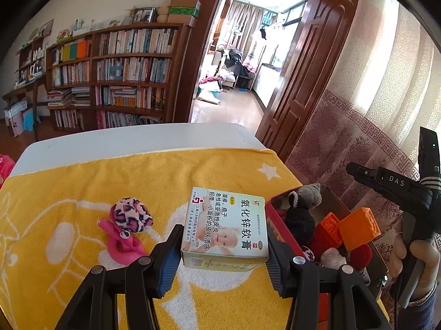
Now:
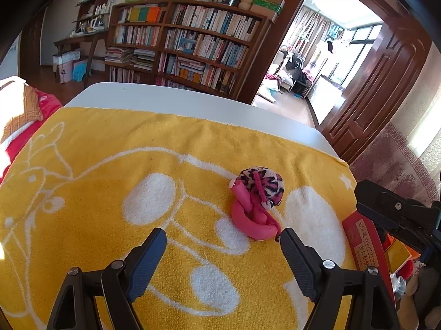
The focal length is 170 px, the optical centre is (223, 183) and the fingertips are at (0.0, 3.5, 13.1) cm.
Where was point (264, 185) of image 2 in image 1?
[114, 218]
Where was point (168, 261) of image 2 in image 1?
[71, 287]
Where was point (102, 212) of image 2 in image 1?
[36, 259]
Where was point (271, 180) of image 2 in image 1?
[118, 212]
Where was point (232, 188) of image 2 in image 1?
[100, 225]
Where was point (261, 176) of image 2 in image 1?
[113, 211]
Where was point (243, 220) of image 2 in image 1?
[113, 251]
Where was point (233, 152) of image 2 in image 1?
[121, 184]
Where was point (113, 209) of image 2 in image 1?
[41, 255]
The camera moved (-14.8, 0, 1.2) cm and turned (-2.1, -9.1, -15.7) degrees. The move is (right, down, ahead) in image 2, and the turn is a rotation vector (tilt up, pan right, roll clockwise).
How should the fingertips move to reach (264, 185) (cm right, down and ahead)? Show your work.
In image 1: (114, 218)
Lens distortion: too large to triangulate
Estimated depth ≈ 17.5 cm
Right of the camera ≈ 4.4 cm
Down from the camera ≈ 0.2 cm
From the fingertips = (right, down, depth) − fingertips = (4.4, 0.2, 17.5) − (0.0, 3.5, 13.1) = (4.4, -3.3, 4.4) cm
Between the fingers? no
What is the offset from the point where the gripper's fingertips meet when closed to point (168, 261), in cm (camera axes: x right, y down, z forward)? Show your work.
In image 1: (71, 287)
Lens distortion: too large to triangulate
Estimated depth ≈ 14.2 cm
Right of the camera ≈ -5.2 cm
Down from the camera ≈ 7.3 cm
From the fingertips = (right, down, depth) − fingertips = (-5.2, 7.3, 14.2) − (0.0, 3.5, 13.1) = (-5.2, 3.8, 1.1) cm
Between the fingers? no
